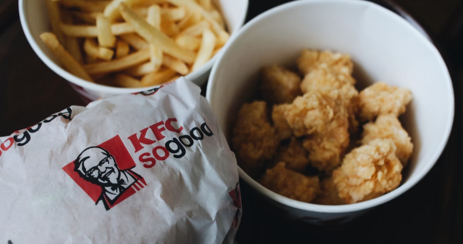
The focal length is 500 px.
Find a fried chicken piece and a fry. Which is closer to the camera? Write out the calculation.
Fried chicken piece: pixel (368, 172), depth ~ 25.5 cm
Fry: pixel (94, 30), depth ~ 31.7 cm
Depths: 25.5 < 31.7
Answer: fried chicken piece
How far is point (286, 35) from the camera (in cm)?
31.7
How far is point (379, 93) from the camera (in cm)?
30.4
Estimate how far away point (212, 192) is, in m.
0.210
